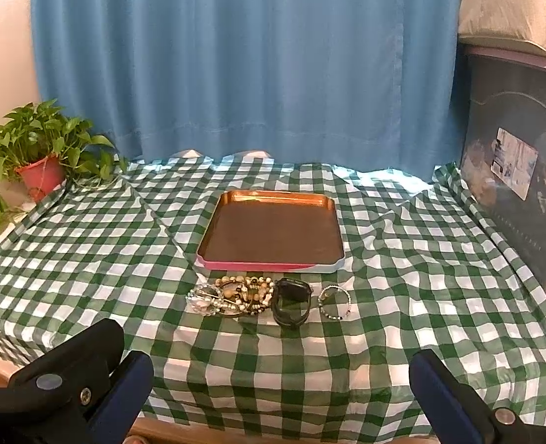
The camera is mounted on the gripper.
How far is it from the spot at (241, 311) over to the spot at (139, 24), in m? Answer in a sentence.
The distance separating the spot at (241, 311) and the spot at (139, 24) is roughly 0.757 m.
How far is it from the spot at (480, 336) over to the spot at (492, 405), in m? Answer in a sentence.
The distance separating the spot at (480, 336) and the spot at (492, 405) is roughly 0.111 m.
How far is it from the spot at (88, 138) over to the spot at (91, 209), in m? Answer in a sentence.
The distance separating the spot at (88, 138) and the spot at (91, 209) is roughly 0.200 m.
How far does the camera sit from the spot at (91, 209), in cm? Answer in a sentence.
Measured from the camera, the spot at (91, 209) is 67.8 cm away.
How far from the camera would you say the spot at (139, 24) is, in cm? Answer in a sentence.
The camera is separated from the spot at (139, 24) by 62.4 cm.
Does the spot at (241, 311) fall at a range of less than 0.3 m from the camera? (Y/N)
N.
